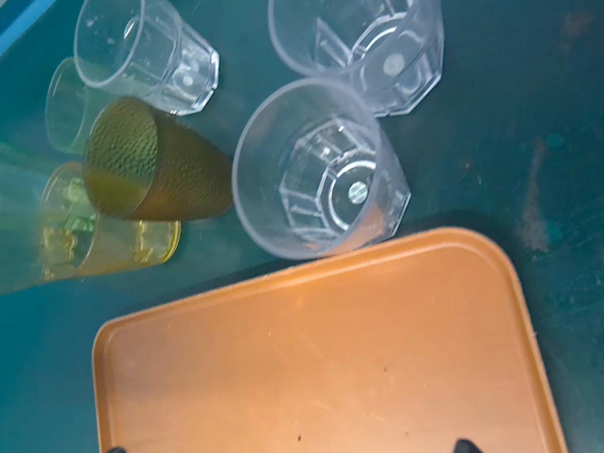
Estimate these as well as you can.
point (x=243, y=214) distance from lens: 20.5 cm
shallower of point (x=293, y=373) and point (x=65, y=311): point (x=293, y=373)
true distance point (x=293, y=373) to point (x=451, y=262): 13.2 cm
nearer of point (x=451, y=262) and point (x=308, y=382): point (x=451, y=262)
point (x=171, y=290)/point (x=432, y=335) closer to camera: point (x=432, y=335)
